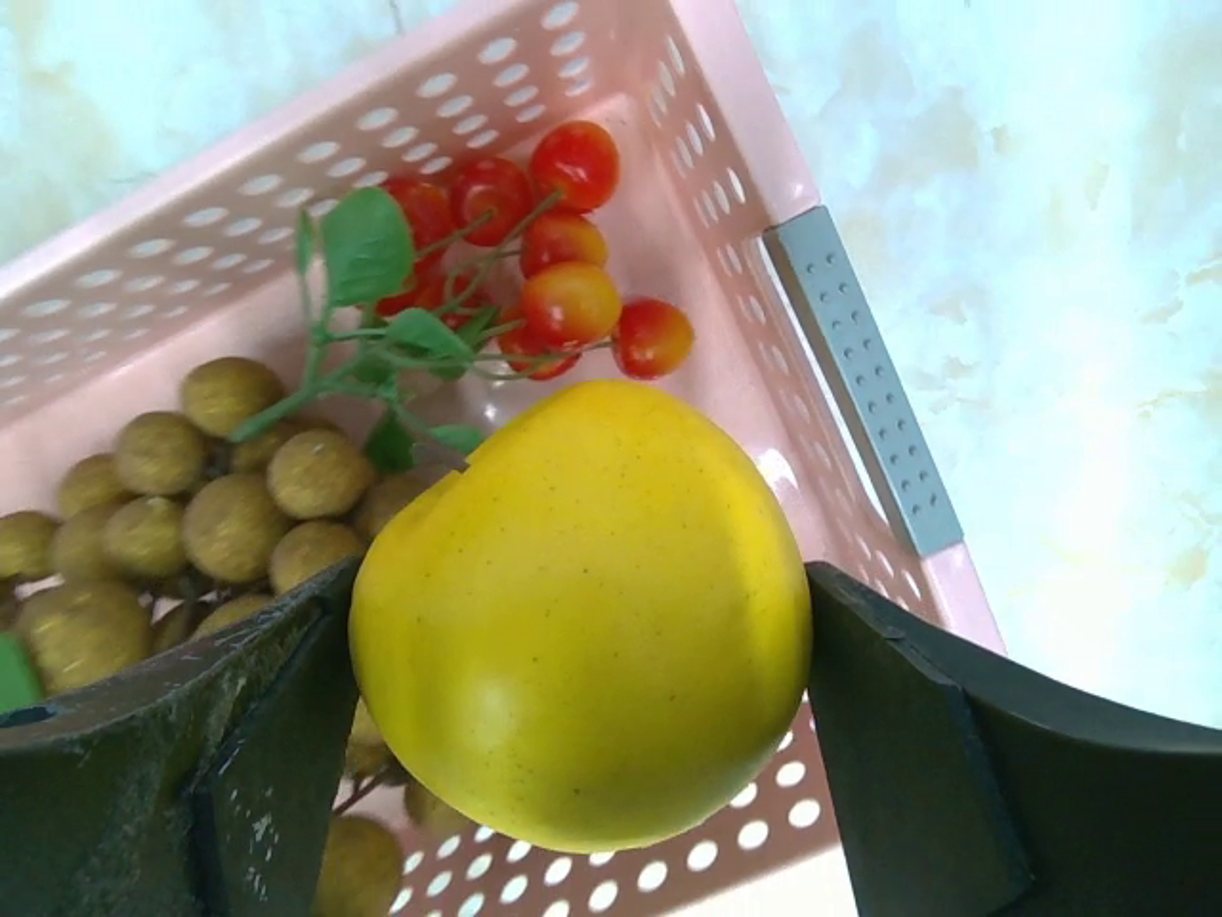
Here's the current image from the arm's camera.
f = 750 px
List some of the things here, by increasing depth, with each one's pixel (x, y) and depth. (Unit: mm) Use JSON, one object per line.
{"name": "green leaf sprig", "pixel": [363, 253], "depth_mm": 172}
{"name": "green plastic object", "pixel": [20, 688], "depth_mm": 181}
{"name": "pink plastic basket", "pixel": [716, 213], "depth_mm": 191}
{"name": "red cherry tomato", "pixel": [566, 304], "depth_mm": 195}
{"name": "red cherry tomato", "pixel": [426, 209], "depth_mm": 199}
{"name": "red cherry tomato", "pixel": [495, 190], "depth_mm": 203}
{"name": "red cherry tomato", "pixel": [579, 161], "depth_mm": 204}
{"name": "red cherry tomato", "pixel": [558, 235], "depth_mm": 206}
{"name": "red cherry tomato", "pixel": [520, 348], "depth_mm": 208}
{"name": "red cherry tomato", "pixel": [652, 337], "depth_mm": 219}

